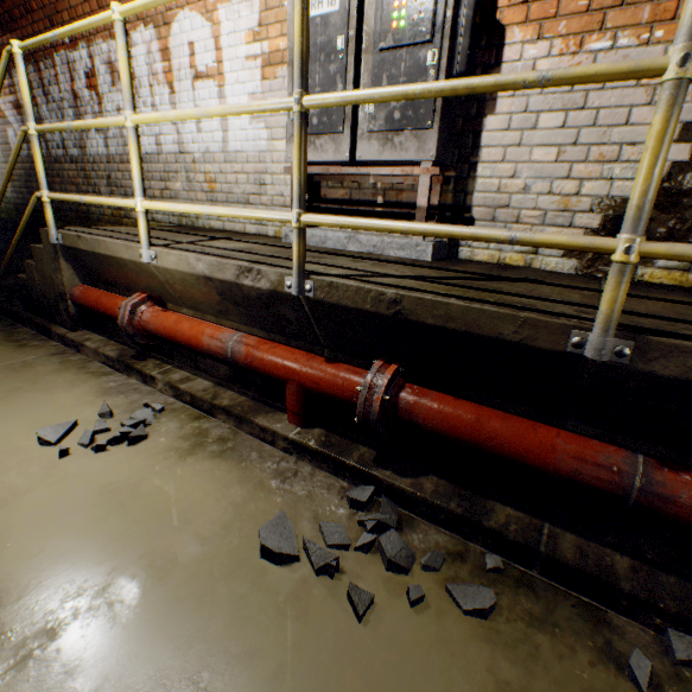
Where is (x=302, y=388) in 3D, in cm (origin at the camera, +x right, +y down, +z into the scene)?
(-23, 23, 204)

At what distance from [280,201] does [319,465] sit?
252 centimetres

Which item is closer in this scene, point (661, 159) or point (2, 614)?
point (661, 159)

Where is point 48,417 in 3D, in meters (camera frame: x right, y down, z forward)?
(-1.80, 0.43, 2.34)

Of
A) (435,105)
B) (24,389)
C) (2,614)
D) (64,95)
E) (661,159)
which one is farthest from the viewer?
(64,95)

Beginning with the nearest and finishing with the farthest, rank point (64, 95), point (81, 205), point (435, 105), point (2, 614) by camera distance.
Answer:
point (2, 614)
point (435, 105)
point (64, 95)
point (81, 205)

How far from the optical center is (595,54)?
2.04 m

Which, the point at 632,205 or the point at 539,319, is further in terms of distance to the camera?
the point at 539,319

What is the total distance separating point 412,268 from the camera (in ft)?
7.15

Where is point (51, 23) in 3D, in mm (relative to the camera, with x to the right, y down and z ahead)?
(-3506, -3853, 4498)

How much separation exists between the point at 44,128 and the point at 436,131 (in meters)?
2.73

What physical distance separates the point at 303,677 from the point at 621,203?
270 centimetres

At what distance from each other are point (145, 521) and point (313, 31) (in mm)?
3104

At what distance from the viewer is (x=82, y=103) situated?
15.5 feet

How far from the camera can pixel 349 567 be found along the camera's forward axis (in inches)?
58.4

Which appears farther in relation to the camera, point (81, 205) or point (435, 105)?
point (81, 205)

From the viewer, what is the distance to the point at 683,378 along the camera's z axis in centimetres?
113

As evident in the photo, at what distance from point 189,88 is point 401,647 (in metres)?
4.62

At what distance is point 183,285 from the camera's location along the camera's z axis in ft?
8.14

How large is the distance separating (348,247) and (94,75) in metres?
4.14

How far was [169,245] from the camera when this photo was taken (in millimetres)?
2578

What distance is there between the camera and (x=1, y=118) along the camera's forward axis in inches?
237

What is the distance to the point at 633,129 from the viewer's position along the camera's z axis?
2044mm
